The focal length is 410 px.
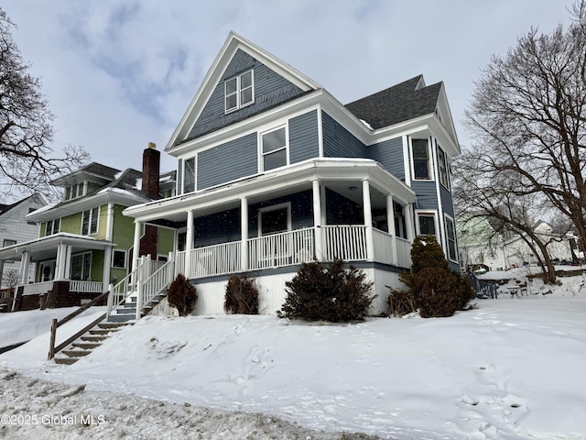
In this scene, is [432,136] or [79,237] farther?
[79,237]

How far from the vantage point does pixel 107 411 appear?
5184 millimetres

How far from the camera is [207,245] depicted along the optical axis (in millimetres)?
15492

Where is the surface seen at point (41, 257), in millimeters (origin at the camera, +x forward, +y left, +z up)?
(25234, 15574, -2298)

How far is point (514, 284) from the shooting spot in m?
21.9

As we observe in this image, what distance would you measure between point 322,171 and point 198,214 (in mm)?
6242

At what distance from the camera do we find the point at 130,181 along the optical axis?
86.8 feet

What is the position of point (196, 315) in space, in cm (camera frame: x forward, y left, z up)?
(1222, 290, -287)

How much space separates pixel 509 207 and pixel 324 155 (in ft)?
50.3

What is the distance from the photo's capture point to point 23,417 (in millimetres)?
5262

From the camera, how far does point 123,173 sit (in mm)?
26797

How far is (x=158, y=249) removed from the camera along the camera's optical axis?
25531mm

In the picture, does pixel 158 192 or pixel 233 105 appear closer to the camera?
pixel 233 105

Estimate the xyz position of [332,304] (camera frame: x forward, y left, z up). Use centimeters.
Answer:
(884, -86, -184)

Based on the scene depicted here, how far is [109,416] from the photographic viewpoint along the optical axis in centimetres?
494

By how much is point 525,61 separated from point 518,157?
4.52 meters

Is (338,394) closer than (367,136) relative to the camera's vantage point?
Yes

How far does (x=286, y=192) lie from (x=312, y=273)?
13.7ft

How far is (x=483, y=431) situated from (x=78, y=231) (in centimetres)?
2530

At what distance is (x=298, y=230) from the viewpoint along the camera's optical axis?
11031mm

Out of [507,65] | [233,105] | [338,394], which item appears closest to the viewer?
[338,394]

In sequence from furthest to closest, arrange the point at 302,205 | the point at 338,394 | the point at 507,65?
the point at 507,65 → the point at 302,205 → the point at 338,394

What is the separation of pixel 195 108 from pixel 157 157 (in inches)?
393
